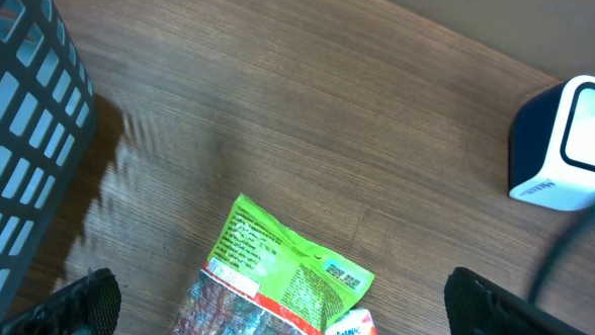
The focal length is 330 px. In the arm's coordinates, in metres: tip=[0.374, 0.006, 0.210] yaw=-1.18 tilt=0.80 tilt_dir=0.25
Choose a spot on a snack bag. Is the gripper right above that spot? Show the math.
Snack bag: pixel (275, 287)
Spot straight below the gripper: (248, 285)
Gap right in the image: about 0.022 m
Gap up in the image: about -0.002 m
Image right, in the arm's axes = (cos(yaw), sin(yaw)) = (cos(-1.18), sin(-1.18)) = (0.381, -0.925)
Image up, in the arm's axes = (-sin(yaw), cos(yaw)) = (0.925, 0.381)
Move = gap right * image right + gap up * image up = 0.022 * (0.381, -0.925) + (-0.002) * (0.925, 0.381) = (0.007, -0.021) m
New position = tip + move = (0.374, 0.006) + (0.007, -0.021) = (0.381, -0.015) m
Distance to move = sqrt(0.007^2 + (-0.021)^2) = 0.022 m
Lined up (within 0.02 m)? 0.022 >= 0.02, so no
